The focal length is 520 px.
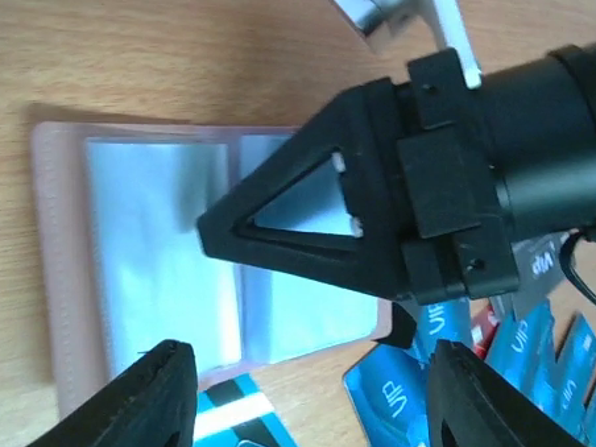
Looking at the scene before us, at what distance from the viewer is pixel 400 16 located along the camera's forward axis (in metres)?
0.169

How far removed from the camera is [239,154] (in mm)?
209

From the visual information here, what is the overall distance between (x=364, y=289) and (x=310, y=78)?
113mm

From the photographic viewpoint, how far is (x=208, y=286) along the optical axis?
206 millimetres

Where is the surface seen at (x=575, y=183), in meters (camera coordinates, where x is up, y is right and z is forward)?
(0.011, 0.077, 0.140)

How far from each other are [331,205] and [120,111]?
0.290 ft

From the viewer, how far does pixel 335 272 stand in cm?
16.3

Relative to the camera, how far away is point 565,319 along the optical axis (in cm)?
38.4

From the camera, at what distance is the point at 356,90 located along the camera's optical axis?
0.149 metres

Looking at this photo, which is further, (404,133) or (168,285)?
(168,285)

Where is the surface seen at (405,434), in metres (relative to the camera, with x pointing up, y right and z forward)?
(-0.115, 0.059, 0.289)

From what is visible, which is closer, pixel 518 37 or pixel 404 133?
pixel 404 133

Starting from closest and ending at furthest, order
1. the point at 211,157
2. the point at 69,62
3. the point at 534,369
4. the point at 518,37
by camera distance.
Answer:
the point at 69,62, the point at 211,157, the point at 518,37, the point at 534,369

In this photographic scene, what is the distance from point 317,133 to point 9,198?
0.337ft

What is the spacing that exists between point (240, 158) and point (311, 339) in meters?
0.085

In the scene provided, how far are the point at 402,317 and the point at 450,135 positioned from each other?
17.0cm

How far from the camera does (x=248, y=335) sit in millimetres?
220

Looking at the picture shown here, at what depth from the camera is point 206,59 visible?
0.202m

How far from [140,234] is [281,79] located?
0.090m

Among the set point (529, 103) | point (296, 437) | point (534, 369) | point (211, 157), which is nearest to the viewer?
point (529, 103)

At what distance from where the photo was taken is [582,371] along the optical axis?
39.8 centimetres

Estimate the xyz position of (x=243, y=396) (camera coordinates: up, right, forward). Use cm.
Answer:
(-7.4, -2.4, 23.0)

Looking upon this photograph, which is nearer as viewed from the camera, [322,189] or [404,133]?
[404,133]
